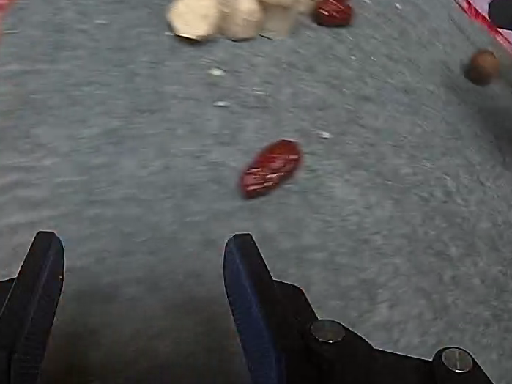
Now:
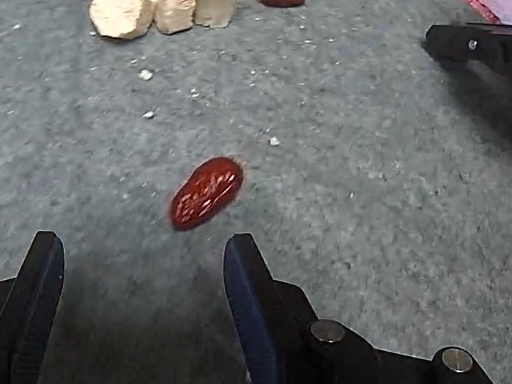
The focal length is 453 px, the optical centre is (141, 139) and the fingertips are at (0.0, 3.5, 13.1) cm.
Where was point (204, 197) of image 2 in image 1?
[270, 170]
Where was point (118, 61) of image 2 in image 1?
[192, 59]
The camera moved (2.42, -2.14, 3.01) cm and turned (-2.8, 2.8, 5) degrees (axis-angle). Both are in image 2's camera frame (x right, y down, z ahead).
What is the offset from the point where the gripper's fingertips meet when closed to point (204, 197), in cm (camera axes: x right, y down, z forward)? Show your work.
Same point in image 1: (270, 170)
Lens distortion: small
Corrected for the turn = (270, 170) rotated by (2.8, -2.8, -5) degrees = (247, 137)
Disparity in y = 137 - 197 = -60 px
Pixels from centre = 137 - 139 = -2 px
Depth = (focal length * move down - pixels from centre * move ahead) / disparity = (453 * (-2.14) - (-2) * 3.01) / (-60) = (-969.42 - (-6.02)) / (-60) = -963.4 / (-60) = 16.1 cm
Right of the camera = (x - centre x) * depth / focal length = (204 - 141) * 16.1 / 453 = 2.2 cm
Down from the camera = (y - centre y) * depth / focal length = (197 - 139) * 16.1 / 453 = 2.1 cm
Offset = (right, down, depth) - fingertips = (2.2, 2.1, 16.1) - (0.0, 3.5, 13.1) = (2.2, -1.4, 3.0) cm
Between the fingers? no
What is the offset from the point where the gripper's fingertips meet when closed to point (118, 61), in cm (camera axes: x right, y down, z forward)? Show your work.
Same point in image 1: (192, 59)
Lens distortion: small
Corrected for the turn = (192, 59) rotated by (2.8, -2.8, -5) degrees = (162, 33)
Disparity in x = 162 - 118 = 44 px
Pixels from centre = 162 - 141 = 21 px
Depth = (focal length * move right - pixels from centre * move ahead) / disparity = (453 * 2.42 - 21 * 3.01) / 44 = (1096.26 - 63.21) / 44 = 1033.05 / 44 = 23.5 cm
Right of the camera = (x - centre x) * depth / focal length = (118 - 141) * 23.5 / 453 = -1.2 cm
Down from the camera = (y - centre y) * depth / focal length = (61 - 139) * 23.5 / 453 = -4.0 cm
Offset = (right, down, depth) - fingertips = (-1.2, -4.0, 23.5) - (0.0, 3.5, 13.1) = (-1.2, -7.5, 10.4) cm
Between the fingers? no
